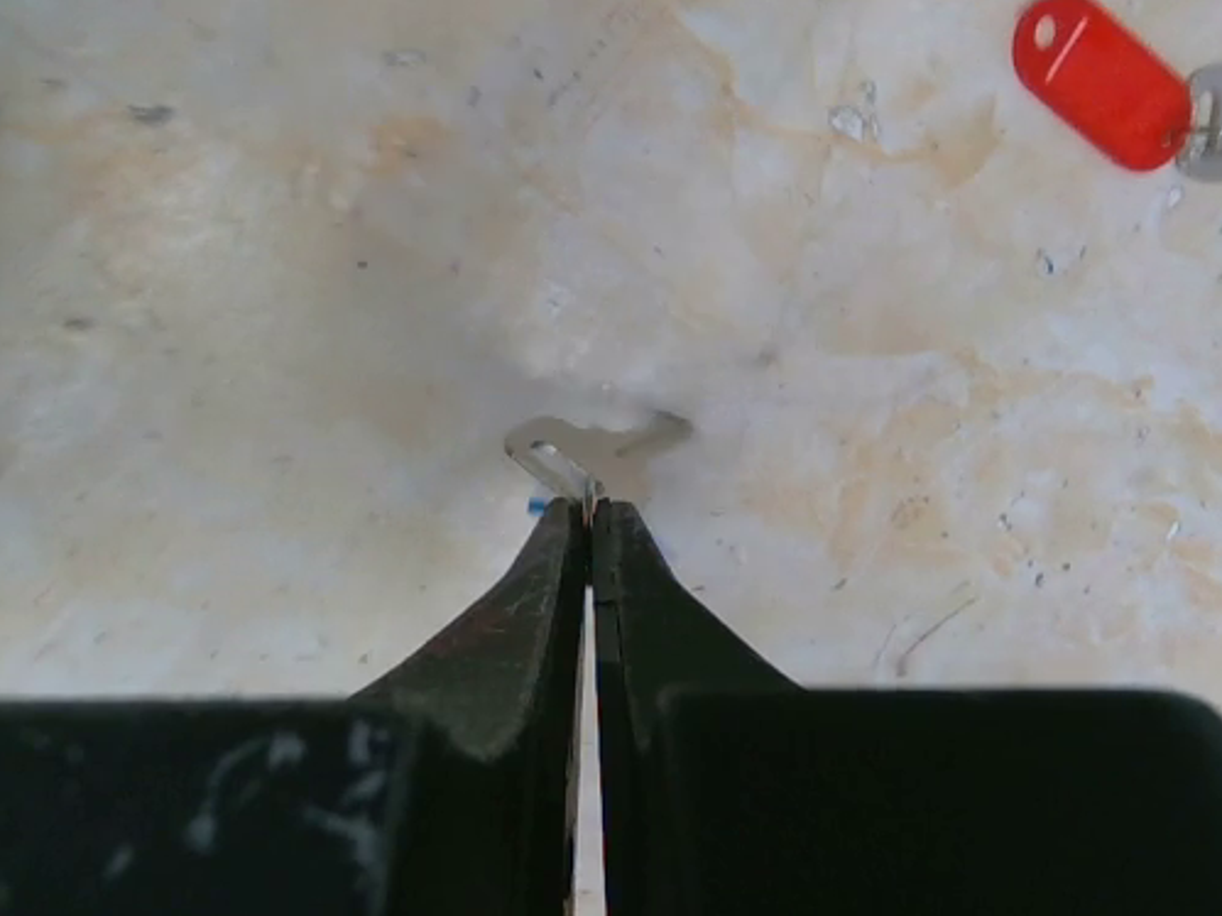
Input: I'm curious how wide the red key is.
Output: Approx. 2.2 centimetres.
